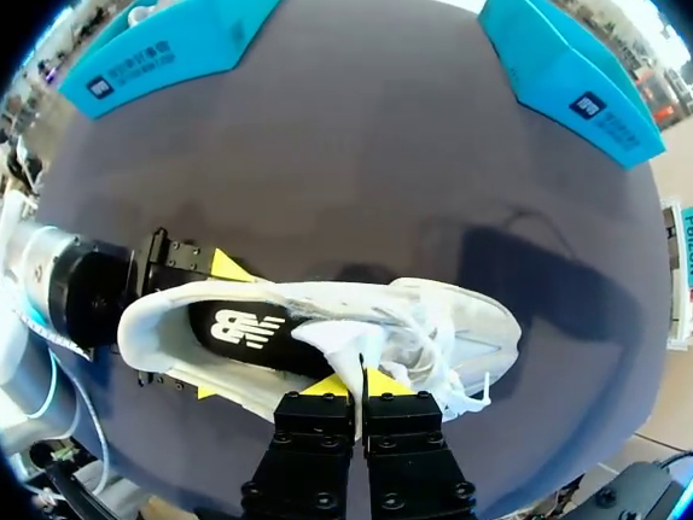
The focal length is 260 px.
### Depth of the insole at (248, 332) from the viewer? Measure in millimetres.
From the lens, the insole at (248, 332) is about 175 millimetres away.

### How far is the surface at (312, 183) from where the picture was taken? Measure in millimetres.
From the lens, the surface at (312, 183) is about 233 millimetres away.

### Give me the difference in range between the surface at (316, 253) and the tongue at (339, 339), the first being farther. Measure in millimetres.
With the tongue at (339, 339) set to zero depth, the surface at (316, 253) sits at 107 millimetres.

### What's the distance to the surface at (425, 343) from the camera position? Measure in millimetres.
The camera's distance to the surface at (425, 343) comes out to 127 millimetres.

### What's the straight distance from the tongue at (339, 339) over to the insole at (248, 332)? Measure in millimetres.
Between the tongue at (339, 339) and the insole at (248, 332), the distance is 93 millimetres.

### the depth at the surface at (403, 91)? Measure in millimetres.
In this image, the depth of the surface at (403, 91) is roughly 252 millimetres.

